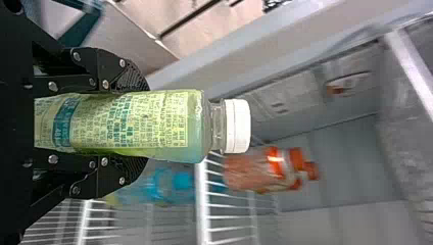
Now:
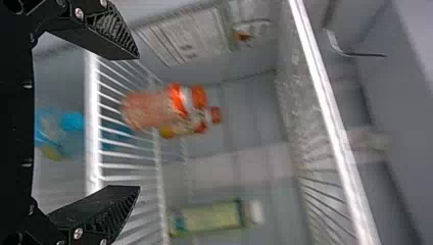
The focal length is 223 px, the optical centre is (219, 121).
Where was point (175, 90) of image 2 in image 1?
[272, 154]
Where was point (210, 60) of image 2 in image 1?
[301, 113]
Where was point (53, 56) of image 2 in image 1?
hidden
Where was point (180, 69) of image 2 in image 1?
[270, 123]
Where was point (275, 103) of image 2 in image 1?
[380, 152]
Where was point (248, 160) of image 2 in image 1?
[352, 219]
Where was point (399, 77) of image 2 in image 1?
out of view
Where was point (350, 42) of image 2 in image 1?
out of view
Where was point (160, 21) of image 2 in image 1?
[256, 89]
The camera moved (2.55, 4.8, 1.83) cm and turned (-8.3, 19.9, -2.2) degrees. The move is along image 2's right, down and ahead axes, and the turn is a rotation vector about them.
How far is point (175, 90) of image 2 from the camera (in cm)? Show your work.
Same point in image 1: (272, 154)
Lens distortion: small
Corrected for the turn = (272, 154) rotated by (8.3, -19.9, 2.2) degrees = (193, 121)
Disparity in y = 121 - 90 = 31 px
Pixels from centre = 121 - 121 = 0 px
Depth = (focal length × move down - pixels from centre × move ahead) / disparity = (223 × 4.8 - 0 × 1.83) / 31 = (1070.4 - 0) / 31 = 1070.4 / 31 = 34.5 cm
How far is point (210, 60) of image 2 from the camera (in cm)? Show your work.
Same point in image 1: (301, 113)
Lens distortion: small
Corrected for the turn = (301, 113) rotated by (8.3, -19.9, 2.2) degrees = (221, 83)
Disparity in y = 83 - 60 = 23 px
Pixels from centre = 83 - 121 = -38 px
Depth = (focal length × move down - pixels from centre × move ahead) / disparity = (223 × 4.8 - (-38) × 1.83) / 23 = (1070.4 - (-69.54)) / 23 = 1139.94 / 23 = 49.6 cm
